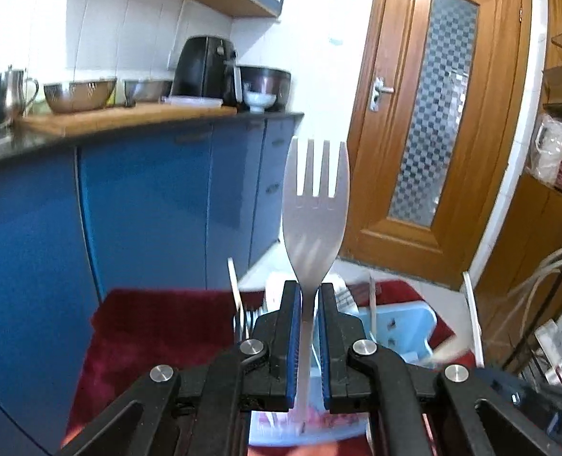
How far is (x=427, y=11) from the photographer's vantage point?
1.057 m

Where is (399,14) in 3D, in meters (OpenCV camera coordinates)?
(0.574, -1.094, 1.119)

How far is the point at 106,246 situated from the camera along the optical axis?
57.8cm

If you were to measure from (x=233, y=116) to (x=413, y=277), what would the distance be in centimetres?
135.2

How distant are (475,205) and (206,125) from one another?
1.377 metres

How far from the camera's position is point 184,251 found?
89.8 centimetres

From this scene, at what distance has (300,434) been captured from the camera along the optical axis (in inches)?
9.59

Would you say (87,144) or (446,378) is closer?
(446,378)

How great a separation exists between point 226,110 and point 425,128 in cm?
102.0

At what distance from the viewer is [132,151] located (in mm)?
578

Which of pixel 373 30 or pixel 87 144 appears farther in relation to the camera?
pixel 373 30

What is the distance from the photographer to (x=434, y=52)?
1142mm

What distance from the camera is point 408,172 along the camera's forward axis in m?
1.427

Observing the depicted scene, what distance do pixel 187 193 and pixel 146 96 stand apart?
0.406 m

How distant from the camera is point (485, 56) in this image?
3.374ft

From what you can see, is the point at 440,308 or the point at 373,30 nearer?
the point at 373,30

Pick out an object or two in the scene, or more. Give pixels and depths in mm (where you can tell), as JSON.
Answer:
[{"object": "silver fork", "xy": [315, 203]}, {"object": "air fryer", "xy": [206, 64], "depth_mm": 982}, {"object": "light blue utensil caddy", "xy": [403, 328], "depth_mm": 283}, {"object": "wooden door", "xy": [434, 112], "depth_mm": 1262}]

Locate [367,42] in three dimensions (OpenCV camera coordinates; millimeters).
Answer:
(422, -950, 1240)
